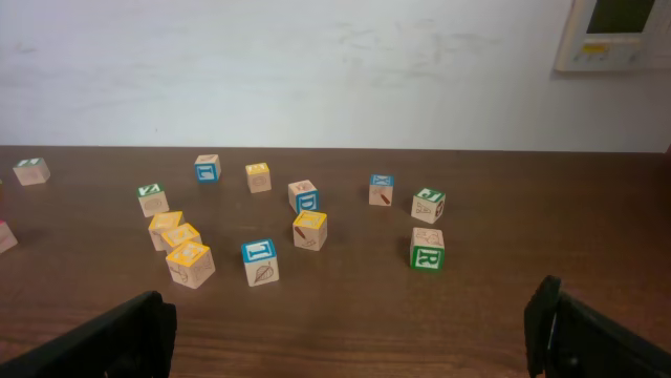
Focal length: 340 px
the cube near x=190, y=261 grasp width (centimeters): 4.1
